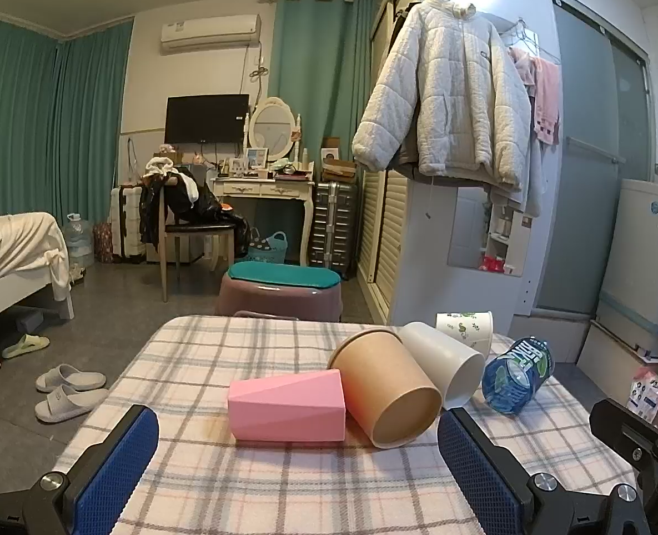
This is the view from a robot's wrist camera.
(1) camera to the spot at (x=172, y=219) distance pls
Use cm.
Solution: 183.4 cm or so.
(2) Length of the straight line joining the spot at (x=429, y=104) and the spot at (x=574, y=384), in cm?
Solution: Roughly 146.8 cm.
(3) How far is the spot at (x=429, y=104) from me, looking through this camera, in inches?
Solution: Somewhere near 39.9 in.
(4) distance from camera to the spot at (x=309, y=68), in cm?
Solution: Somewhere near 253.8 cm.
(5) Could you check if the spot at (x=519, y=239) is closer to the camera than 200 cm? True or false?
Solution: true
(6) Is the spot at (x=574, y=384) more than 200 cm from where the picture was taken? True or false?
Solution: false
